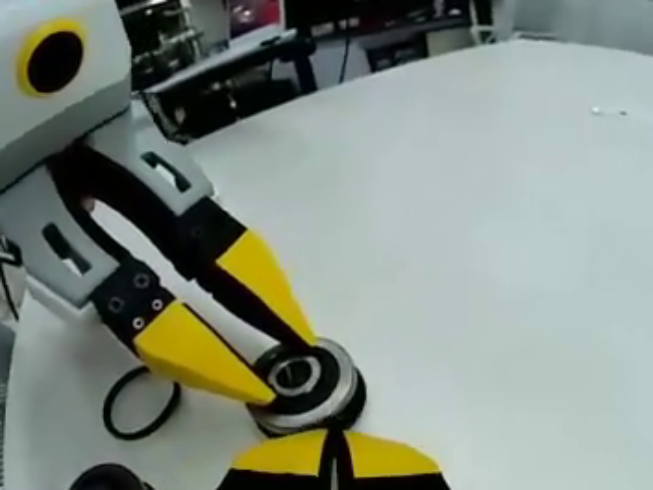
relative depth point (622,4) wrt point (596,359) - 1122 mm.
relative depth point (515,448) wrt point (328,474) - 22 mm.
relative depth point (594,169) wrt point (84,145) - 105 mm.
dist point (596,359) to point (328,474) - 113 mm.
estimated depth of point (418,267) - 199 mm.
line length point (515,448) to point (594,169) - 230 mm.
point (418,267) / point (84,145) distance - 169 mm.
